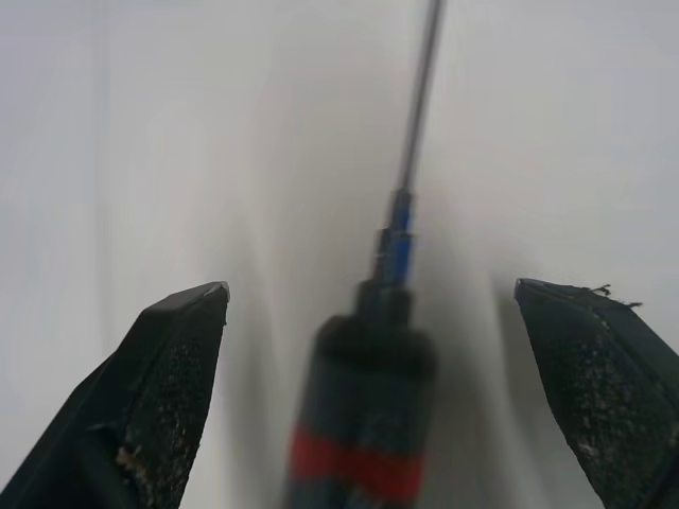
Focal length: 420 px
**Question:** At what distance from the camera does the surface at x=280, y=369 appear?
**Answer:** 14.3 cm

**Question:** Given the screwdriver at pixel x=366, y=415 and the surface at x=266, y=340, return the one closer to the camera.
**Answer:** The screwdriver at pixel x=366, y=415

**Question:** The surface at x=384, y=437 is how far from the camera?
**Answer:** 8.7 cm

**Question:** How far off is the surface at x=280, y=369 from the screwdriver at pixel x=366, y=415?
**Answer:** 6.1 cm

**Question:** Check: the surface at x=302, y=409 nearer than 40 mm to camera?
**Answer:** No

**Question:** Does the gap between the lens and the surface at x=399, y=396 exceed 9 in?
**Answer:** No

